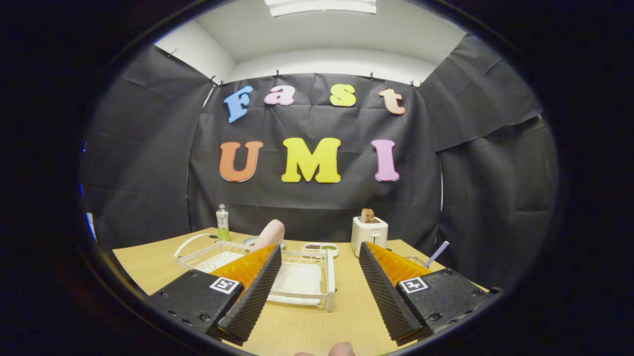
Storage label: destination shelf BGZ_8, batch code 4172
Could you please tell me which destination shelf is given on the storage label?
The destination shelf is BGZ_8.

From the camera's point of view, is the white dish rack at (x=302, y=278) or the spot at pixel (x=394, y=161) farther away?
That would be the spot at pixel (x=394, y=161).

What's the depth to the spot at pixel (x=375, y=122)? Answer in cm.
Around 100.8 centimeters.

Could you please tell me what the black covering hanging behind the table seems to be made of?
Fabric

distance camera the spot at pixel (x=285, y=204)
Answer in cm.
It's about 89.8 centimeters away.

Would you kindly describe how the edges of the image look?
Dark, with a rounded fisheye border

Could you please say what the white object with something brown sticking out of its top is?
It is a toaster with what looks like bread in it.

